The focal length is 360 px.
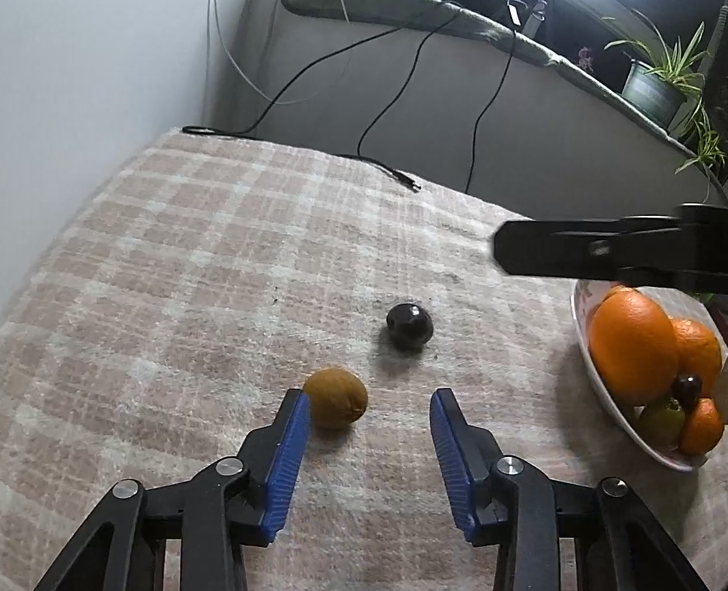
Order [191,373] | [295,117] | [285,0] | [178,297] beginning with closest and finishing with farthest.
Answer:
[191,373] → [178,297] → [285,0] → [295,117]

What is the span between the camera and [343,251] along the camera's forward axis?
22.6 centimetres

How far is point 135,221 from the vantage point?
193 millimetres

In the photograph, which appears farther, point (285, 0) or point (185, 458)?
point (285, 0)

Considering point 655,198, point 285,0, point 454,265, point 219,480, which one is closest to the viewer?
point 219,480

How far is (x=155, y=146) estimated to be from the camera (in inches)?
10.17

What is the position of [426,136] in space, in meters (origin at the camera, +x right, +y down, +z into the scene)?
(0.101, -0.259, 0.541)

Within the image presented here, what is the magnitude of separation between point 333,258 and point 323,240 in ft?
0.054

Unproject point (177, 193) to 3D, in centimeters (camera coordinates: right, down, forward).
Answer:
(-13.1, -7.2, 22.2)

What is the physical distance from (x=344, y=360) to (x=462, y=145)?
0.501m

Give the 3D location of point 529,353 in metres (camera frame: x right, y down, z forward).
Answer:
(0.105, 0.036, 0.211)

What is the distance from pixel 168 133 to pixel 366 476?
0.326m

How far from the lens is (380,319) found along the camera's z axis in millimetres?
197

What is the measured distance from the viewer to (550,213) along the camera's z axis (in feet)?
2.072

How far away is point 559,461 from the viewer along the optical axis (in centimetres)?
15.6

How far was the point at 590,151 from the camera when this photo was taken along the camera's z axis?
20.91 inches

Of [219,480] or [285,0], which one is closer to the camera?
[219,480]

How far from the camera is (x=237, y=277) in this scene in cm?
18.7

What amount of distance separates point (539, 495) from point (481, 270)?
21.1 cm

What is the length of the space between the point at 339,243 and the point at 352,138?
38.3 centimetres

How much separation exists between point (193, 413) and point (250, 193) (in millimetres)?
165

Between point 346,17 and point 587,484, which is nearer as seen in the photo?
point 587,484

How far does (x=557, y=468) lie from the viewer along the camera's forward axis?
5.99 inches
